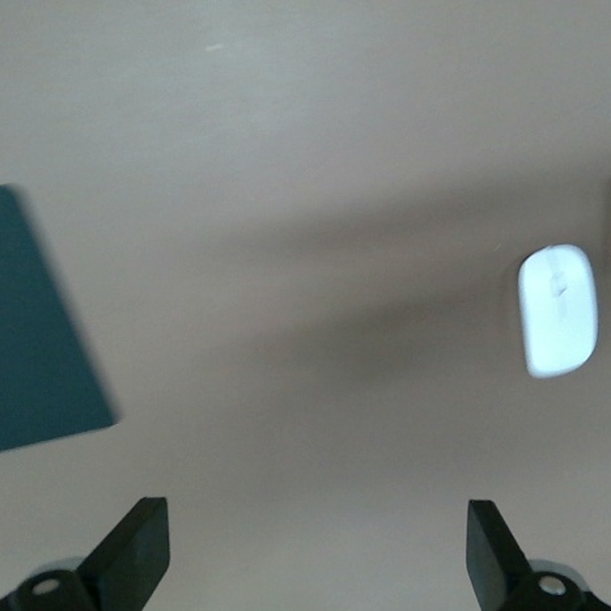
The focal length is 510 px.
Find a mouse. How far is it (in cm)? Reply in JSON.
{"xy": [558, 312], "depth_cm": 41.7}
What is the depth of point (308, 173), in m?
0.38
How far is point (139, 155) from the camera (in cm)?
36.6
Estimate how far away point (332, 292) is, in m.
0.41
